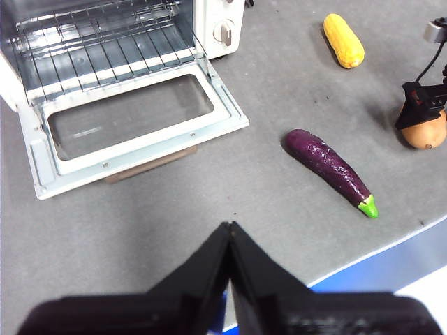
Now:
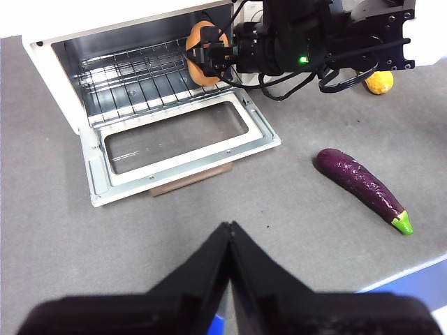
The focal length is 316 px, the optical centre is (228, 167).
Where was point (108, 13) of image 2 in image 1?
out of view
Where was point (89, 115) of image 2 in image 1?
[27, 89]
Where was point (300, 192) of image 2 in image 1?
[268, 176]
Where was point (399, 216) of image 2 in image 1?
[365, 200]
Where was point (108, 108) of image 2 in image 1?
[51, 80]
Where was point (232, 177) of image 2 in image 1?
[196, 160]
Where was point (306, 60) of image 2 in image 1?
moved
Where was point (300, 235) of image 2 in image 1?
[268, 222]
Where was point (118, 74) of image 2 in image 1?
[61, 38]
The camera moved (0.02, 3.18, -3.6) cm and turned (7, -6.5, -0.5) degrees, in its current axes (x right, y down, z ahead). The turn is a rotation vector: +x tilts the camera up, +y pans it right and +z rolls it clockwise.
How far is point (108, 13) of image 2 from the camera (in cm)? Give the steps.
Same point in image 1: out of view, so can't triangulate
Depth by eye ≈ 41.4 cm
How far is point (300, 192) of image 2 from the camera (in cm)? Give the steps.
Same point in image 1: (268, 176)
Lens distortion: small
Without the rotation = (268, 176) rotated by (-7, 6.5, 0.5) degrees = (306, 216)
Shift in y = 216 - 192 = 24 px
Pixels from centre = 216 - 167 = 49 px
Depth = (focal length · move down - pixels from centre · move ahead) / shift = (316 · 3.18 - 49 · (-3.6)) / 24 = (1004.88 - (-176.4)) / 24 = 1181.28 / 24 = 49.2 cm
